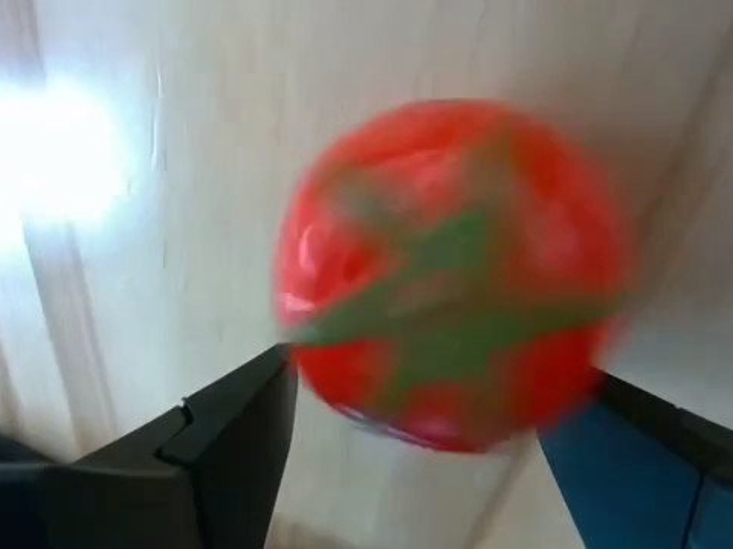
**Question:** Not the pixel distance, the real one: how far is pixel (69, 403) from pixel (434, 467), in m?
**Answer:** About 0.151 m apart.

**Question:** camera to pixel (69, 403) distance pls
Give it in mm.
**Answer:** Around 199 mm.

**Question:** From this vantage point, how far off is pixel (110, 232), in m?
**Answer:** Roughly 0.144 m from the viewpoint.

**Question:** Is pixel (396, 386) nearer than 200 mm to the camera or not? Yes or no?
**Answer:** Yes.

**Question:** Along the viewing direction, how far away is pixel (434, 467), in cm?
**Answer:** The camera is 14.5 cm from pixel (434, 467).

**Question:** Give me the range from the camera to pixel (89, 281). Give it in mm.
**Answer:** Estimated at 158 mm.

